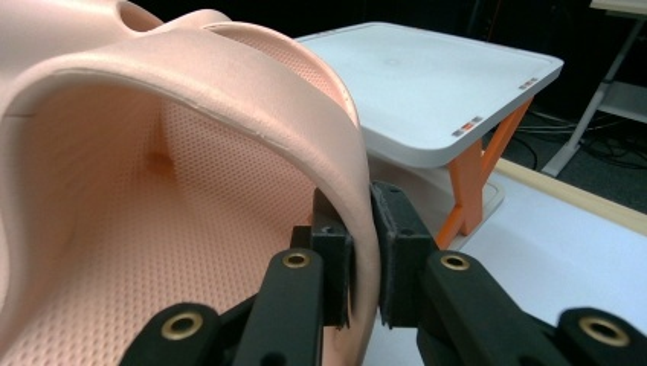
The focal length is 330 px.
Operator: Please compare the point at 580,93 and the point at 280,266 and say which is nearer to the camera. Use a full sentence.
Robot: When the point at 580,93 and the point at 280,266 are compared by distance to the camera, the closer is the point at 280,266.
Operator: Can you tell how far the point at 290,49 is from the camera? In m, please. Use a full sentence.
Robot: In camera coordinates, the point at 290,49 has a depth of 0.177 metres.
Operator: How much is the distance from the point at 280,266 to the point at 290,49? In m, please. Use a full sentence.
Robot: The point at 290,49 lies at a distance from the point at 280,266 of about 0.141 metres.
